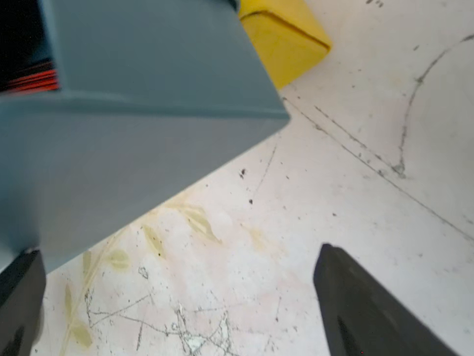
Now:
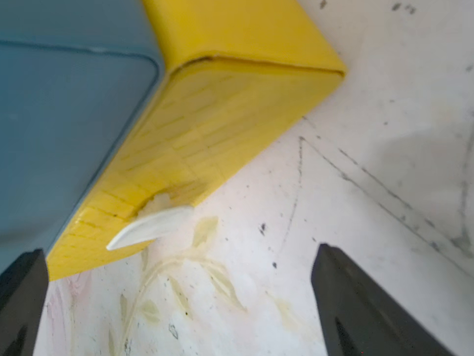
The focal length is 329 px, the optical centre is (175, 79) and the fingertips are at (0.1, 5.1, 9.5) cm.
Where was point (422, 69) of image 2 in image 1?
[384, 47]
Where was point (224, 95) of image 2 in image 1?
[261, 47]
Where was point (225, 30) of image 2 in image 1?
out of view
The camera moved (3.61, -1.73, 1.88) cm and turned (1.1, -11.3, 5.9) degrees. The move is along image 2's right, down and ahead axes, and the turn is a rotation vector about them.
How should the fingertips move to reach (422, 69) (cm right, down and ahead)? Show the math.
Match in image 1: (384, 47)
Lens distortion: small
With the camera's turn undone = (384, 47) rotated by (-1.1, 11.3, -5.9) degrees = (484, 20)
Disparity in x = 484 - 422 = 62 px
Pixels from centre = 484 - 175 = 309 px
Depth = (focal length · move right - pixels from centre · move ahead) / disparity = (329 · 3.61 - 309 · 1.88) / 62 = (1187.69 - 580.92) / 62 = 606.77 / 62 = 9.8 cm
Right of the camera = (x - centre x) · depth / focal length = (422 - 175) · 9.8 / 329 = 7.4 cm
Down from the camera = (y - centre y) · depth / focal length = (69 - 79) · 9.8 / 329 = -0.3 cm
From the fingertips = (right, down, depth) - fingertips = (7.4, -0.3, 9.8) - (0.1, 5.1, 9.5) = (7.3, -5.4, 0.3) cm
Between the fingers? no
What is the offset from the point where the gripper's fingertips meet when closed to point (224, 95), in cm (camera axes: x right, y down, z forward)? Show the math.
Match in image 1: (261, 47)
Lens distortion: small
With the camera's turn undone = (261, 47) rotated by (-1.1, 11.3, -5.9) degrees = (331, 38)
Disparity in x = 331 - 224 = 107 px
Pixels from centre = 331 - 175 = 156 px
Depth = (focal length · move right - pixels from centre · move ahead) / disparity = (329 · 3.61 - 156 · 1.88) / 107 = (1187.69 - 293.28) / 107 = 894.41 / 107 = 8.4 cm
Right of the camera = (x - centre x) · depth / focal length = (224 - 175) · 8.4 / 329 = 1.3 cm
Down from the camera = (y - centre y) · depth / focal length = (95 - 79) · 8.4 / 329 = 0.4 cm
From the fingertips = (right, down, depth) - fingertips = (1.3, 0.4, 8.4) - (0.1, 5.1, 9.5) = (1.2, -4.7, -1.1) cm
Between the fingers? no
